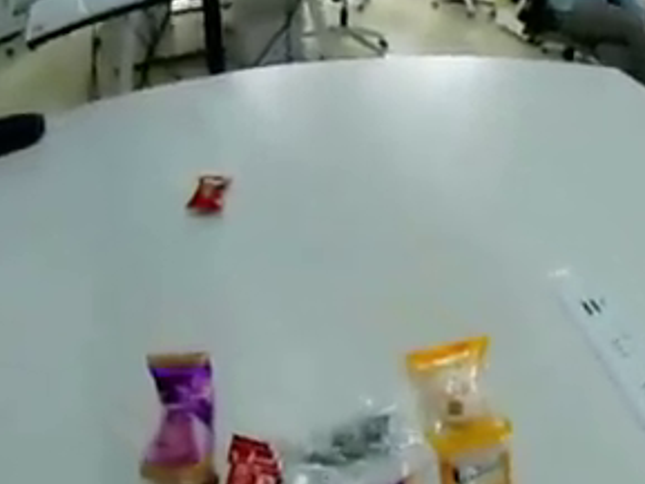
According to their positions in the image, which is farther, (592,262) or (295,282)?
(592,262)

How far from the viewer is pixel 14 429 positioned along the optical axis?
0.783 feet

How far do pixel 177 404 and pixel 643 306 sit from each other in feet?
1.205

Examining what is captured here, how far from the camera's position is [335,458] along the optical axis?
23.2cm

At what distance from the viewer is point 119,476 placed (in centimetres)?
22.5

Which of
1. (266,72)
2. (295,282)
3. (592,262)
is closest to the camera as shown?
(295,282)

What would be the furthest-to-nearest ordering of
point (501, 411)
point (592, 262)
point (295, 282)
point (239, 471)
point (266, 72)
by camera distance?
1. point (266, 72)
2. point (592, 262)
3. point (295, 282)
4. point (501, 411)
5. point (239, 471)

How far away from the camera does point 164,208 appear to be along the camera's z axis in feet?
1.295

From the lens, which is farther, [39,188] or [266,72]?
[266,72]

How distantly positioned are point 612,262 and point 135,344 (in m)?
0.397

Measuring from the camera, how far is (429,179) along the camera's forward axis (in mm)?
438

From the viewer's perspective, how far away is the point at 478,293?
1.099 feet

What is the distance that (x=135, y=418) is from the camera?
0.831 ft

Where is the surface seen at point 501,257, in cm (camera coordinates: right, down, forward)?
(14.4, 1.0, 36.5)

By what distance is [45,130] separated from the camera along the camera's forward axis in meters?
0.514

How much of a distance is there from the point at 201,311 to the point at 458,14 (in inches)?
163.57

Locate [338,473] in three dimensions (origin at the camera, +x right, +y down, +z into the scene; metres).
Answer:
(0.008, 0.120, 0.224)

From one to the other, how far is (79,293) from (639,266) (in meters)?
0.479

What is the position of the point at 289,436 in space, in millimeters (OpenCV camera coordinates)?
(-19, 109, 250)

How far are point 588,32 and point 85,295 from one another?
2.146 metres

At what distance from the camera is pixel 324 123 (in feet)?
1.665

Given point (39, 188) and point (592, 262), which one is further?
point (39, 188)

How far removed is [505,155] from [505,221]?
121 millimetres
